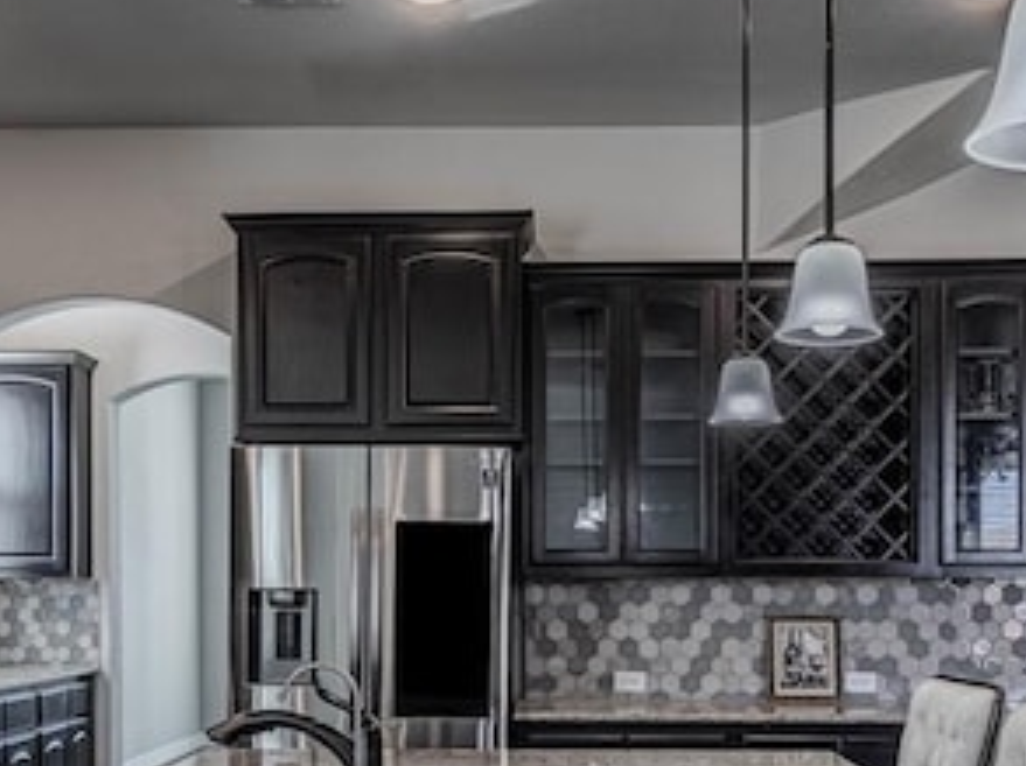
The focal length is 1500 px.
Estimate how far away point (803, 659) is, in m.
5.145
